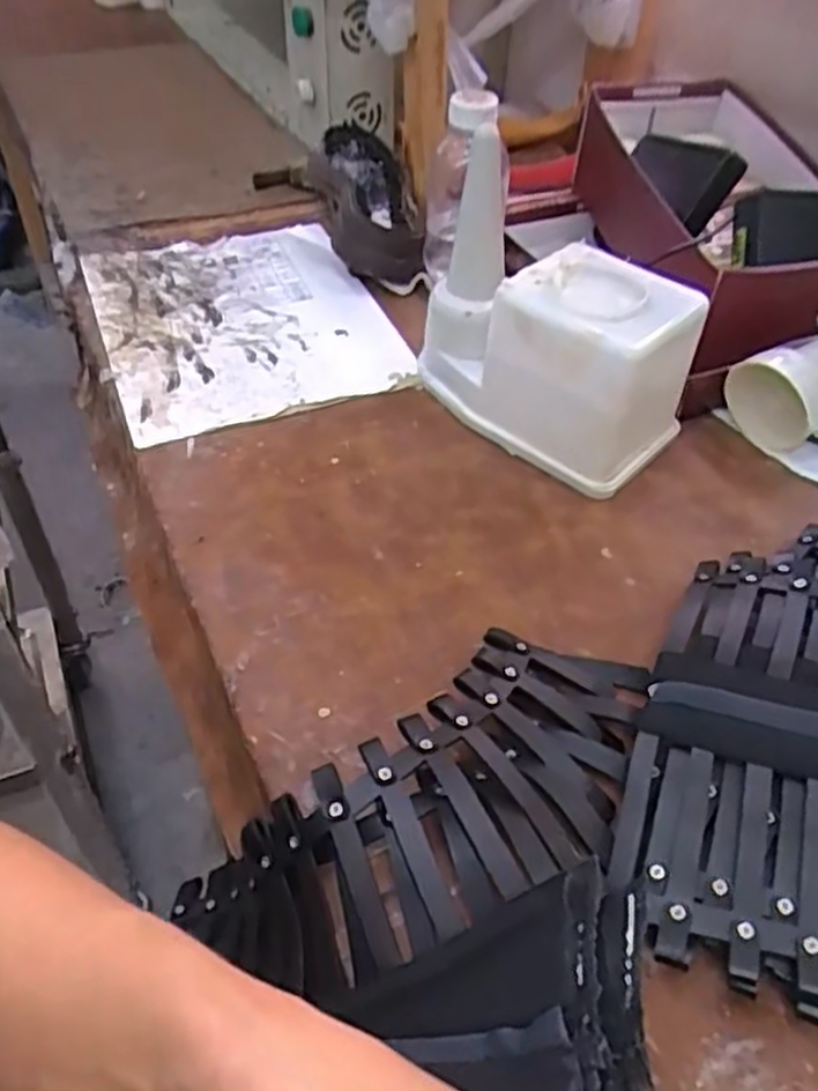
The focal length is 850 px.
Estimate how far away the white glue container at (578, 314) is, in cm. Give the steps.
Endpoints: (483, 124), (604, 498)
Physical size ~ 27.8 cm
Size in the image = sqrt((604 - 483)**2 + (498 - 124)**2) = 393 px
Depth = focal length * physical size / size in the image = 850 * 27.8 / 393 = 60.1 cm
